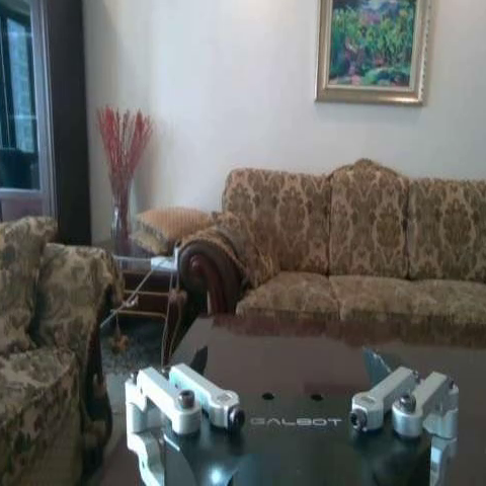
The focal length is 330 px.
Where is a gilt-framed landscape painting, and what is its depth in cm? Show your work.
Location: (373, 41)
Edge pixels: (318, 48), (426, 52)
Span in the image = sqrt((426 - 318)**2 + (52 - 48)**2) = 108 px
True span ~ 78.4 cm
Distance from the camera = focal length * true span / span in the image = 330 * 78.4 / 108 = 239.6 cm
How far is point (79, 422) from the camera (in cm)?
113.1
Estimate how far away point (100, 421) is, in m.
1.274
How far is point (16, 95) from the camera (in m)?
2.259
